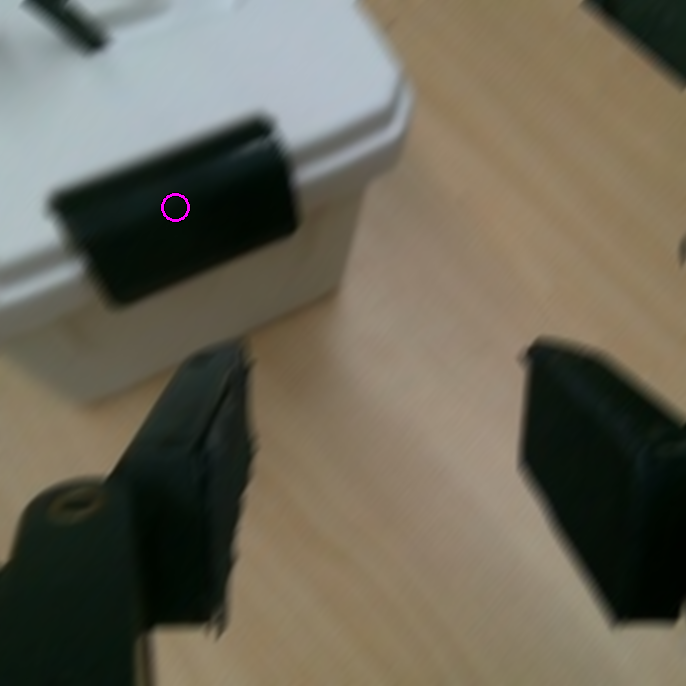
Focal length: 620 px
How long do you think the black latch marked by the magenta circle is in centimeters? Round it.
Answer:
7 centimetres.
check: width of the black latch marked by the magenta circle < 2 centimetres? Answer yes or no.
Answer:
No.
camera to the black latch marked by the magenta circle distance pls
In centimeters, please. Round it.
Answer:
18 centimetres.
